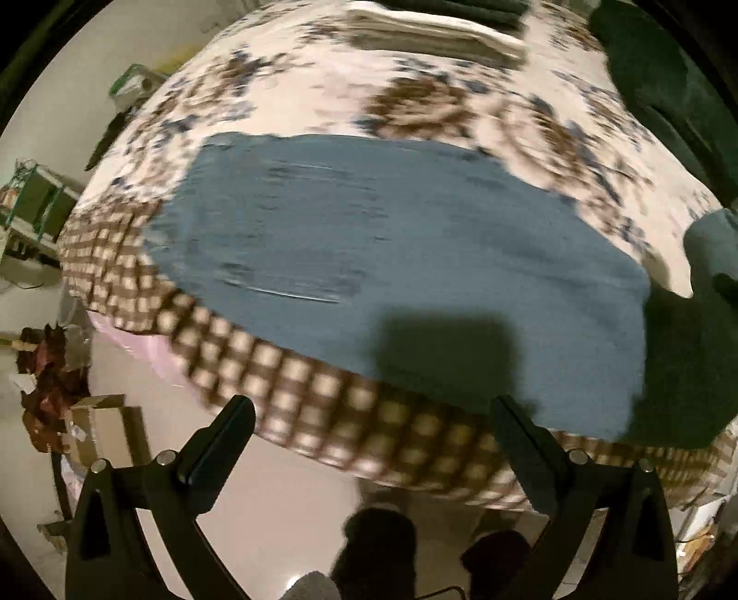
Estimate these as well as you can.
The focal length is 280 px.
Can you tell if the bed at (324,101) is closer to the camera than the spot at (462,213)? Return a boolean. false
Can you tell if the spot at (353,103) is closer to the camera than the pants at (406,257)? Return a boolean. false
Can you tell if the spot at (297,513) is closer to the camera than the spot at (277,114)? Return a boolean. false
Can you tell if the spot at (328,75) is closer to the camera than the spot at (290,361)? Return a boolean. false
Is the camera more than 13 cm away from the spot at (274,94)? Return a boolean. true
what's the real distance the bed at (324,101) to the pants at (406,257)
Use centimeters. 26
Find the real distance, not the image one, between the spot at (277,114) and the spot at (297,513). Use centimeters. 89
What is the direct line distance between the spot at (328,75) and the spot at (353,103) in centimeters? 10
